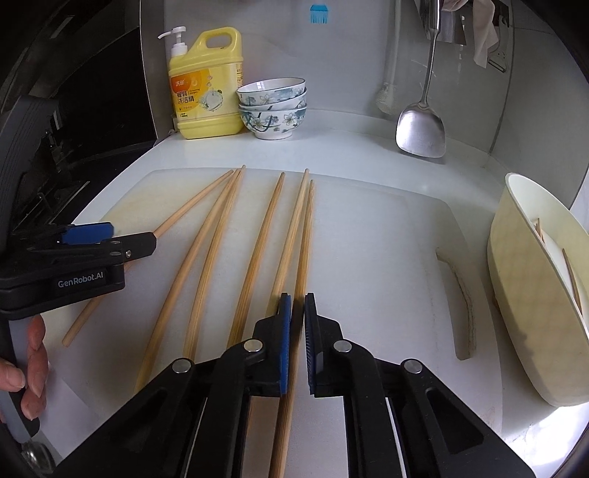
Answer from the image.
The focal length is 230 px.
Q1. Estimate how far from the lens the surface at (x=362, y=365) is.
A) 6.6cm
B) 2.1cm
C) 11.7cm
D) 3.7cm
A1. A

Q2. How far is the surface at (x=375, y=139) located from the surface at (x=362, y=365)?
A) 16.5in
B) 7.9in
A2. A

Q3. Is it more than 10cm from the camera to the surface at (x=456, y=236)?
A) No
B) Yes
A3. B

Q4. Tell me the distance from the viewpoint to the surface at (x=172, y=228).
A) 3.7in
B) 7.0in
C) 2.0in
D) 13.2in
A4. B

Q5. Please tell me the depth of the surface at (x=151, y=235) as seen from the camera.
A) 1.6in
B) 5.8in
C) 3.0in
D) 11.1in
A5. B

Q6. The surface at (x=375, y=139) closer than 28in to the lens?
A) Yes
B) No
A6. A

